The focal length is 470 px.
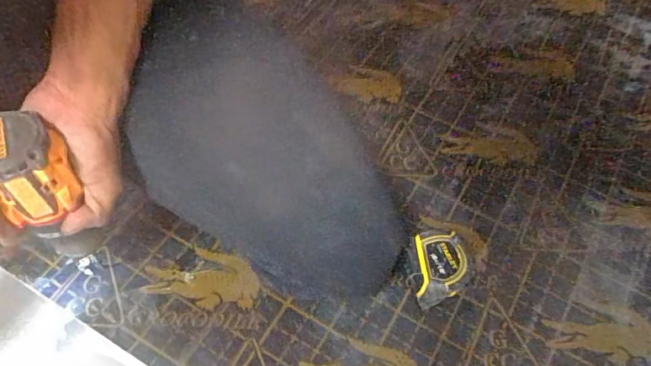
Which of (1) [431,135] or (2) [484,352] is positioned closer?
(2) [484,352]

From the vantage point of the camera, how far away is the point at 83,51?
1.119 feet

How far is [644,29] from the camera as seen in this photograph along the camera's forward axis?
0.665 meters

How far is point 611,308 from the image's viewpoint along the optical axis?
0.477 metres

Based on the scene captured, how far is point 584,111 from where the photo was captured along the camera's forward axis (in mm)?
621

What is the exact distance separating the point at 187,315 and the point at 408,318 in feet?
0.733

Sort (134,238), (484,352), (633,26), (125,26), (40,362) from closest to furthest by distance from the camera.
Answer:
(125,26) < (484,352) < (134,238) < (40,362) < (633,26)

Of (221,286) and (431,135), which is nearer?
(221,286)

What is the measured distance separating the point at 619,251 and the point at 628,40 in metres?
0.325

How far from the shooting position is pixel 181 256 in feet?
1.654

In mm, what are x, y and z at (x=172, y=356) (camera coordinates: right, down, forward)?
(-147, 167, 446)

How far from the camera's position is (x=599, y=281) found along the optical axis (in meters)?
0.495

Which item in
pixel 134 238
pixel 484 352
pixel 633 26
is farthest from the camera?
pixel 633 26

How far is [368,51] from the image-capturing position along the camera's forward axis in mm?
699

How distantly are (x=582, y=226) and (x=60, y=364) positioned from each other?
660 millimetres

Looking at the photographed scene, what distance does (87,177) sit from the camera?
373 mm

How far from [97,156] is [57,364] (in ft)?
1.258

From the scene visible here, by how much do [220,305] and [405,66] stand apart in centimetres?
41.4

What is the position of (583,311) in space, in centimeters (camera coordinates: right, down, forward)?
(26.8, 13.4, 47.6)

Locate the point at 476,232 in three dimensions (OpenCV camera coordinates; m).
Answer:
(0.169, 0.056, 0.522)

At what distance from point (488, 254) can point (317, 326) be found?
0.662 ft

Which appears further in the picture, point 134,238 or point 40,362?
point 40,362

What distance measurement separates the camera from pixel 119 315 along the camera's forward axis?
46.7cm
